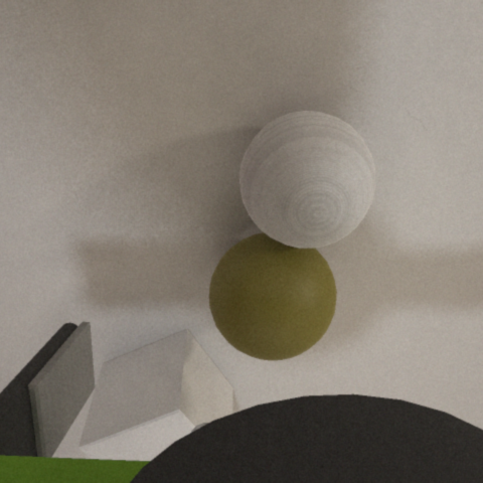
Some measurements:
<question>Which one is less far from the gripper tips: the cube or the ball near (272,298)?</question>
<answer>the ball</answer>
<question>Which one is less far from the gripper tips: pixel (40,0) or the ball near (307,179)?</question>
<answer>the ball near (307,179)</answer>
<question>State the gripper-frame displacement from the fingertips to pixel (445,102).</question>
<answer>right by 1.8 in, then up by 2.4 in, then forward by 2.2 in</answer>
